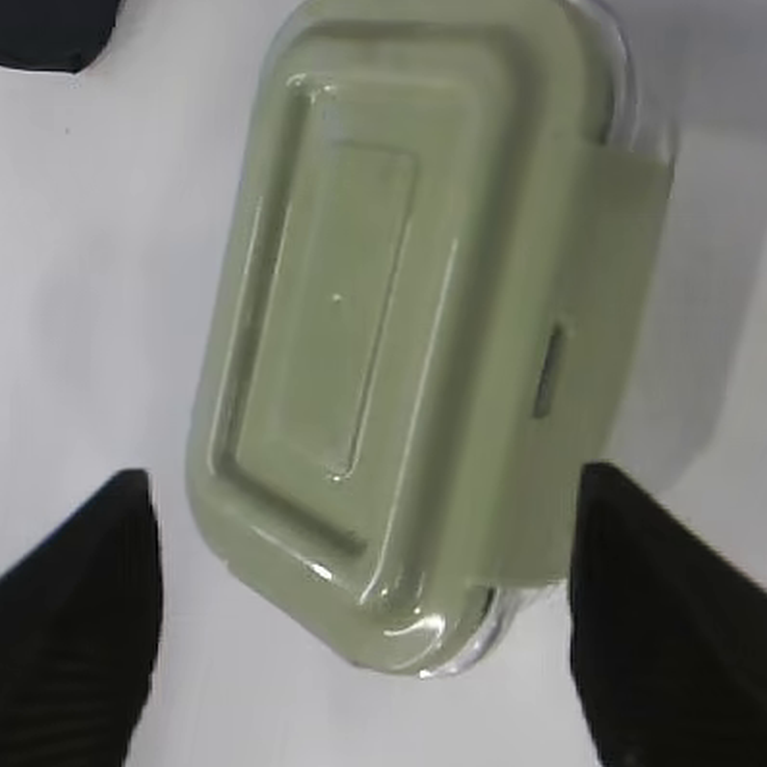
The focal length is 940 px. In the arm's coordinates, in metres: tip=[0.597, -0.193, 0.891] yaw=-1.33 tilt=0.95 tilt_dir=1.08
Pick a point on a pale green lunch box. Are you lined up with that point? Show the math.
Pale green lunch box: pixel (449, 212)
Spot straight below the gripper: (727, 505)
Offset right in the picture: about -0.025 m
Offset up in the picture: about 0.057 m
Picture right, in the arm's axes = (cos(yaw), sin(yaw)) = (cos(-1.33), sin(-1.33)) = (0.238, -0.971)
Picture up, in the arm's axes = (-sin(yaw), cos(yaw)) = (0.971, 0.238)
Move = offset right * picture right + offset up * picture up = -0.025 * (0.238, -0.971) + 0.057 * (0.971, 0.238) = (0.049, 0.038) m
Target = tip + move = (0.597, -0.193) + (0.049, 0.038) = (0.646, -0.155) m
Length of the move = sqrt(0.049^2 + 0.038^2) = 0.062 m
Lined up (within 0.02 m)? 0.062 >= 0.02, so no
